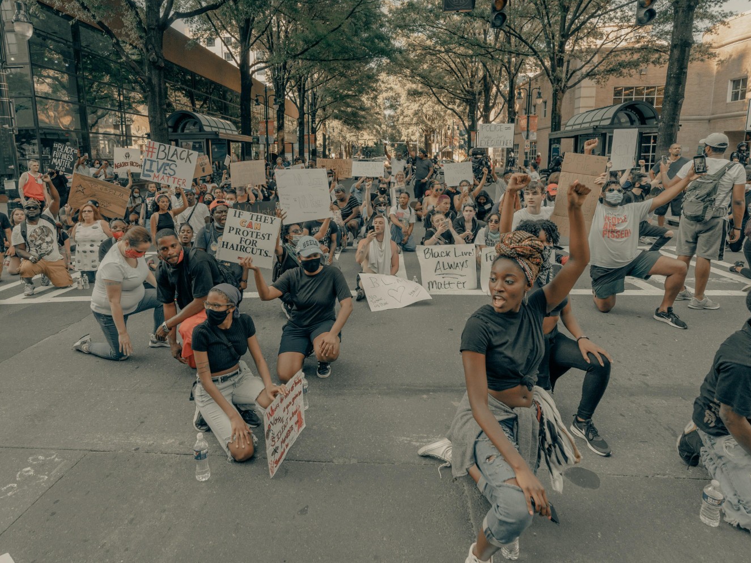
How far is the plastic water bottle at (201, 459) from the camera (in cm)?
369.5
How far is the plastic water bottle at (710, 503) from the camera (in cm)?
319.3
